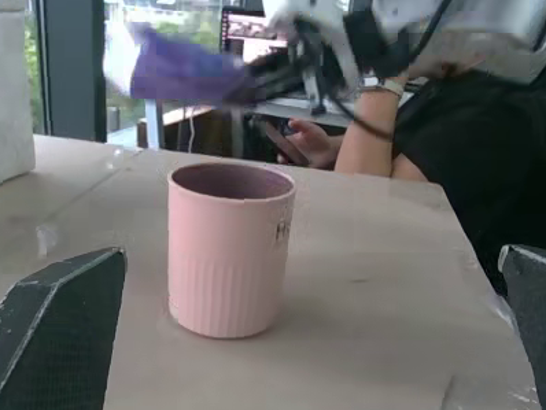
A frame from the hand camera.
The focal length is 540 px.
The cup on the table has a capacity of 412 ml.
[request] need distance the person at pixel [472, 106] to the mug at pixel [229, 250]
[reply] 64.6 cm
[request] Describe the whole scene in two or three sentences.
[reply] A pink cup with a ribbed lower half stands on a pale tabletop, between two dark gripper fingers at the edges of the view. Behind it, a blurry robot arm holds a purple item, and a person in dark clothing sits holding a phone. Windows and a screen are visible in the background.
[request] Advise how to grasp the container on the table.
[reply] Grip its sides gently and keep it upright.
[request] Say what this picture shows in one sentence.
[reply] A pink cup sits on a table in front of a robot arm and a seated person.
[request] So how far away from us is the spot at pixel [292, 406] in this picture?
[reply] 28.8 cm
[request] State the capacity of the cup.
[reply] 412 ml
